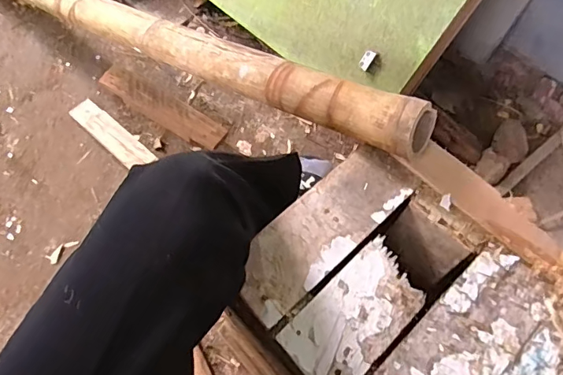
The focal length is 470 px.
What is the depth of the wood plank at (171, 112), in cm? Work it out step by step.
Opposite edges: (104, 72), (222, 142)
Actual size ≈ 29.3 cm
Size in the image = √((222 − 104)² + (142 − 72)²) = 137 px
Distance = focal length × actual size ÷ size in the image = 470 × 29.3 ÷ 137 = 100.5 cm
